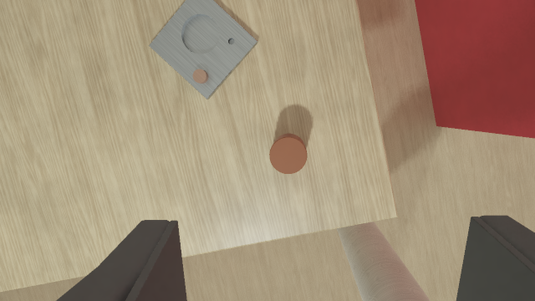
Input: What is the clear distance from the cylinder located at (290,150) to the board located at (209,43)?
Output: ~3.4 inches
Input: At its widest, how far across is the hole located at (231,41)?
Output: ~0.3 inches
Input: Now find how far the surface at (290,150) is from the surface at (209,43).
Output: ~5.9 inches
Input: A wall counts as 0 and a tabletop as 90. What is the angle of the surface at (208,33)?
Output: ~90°
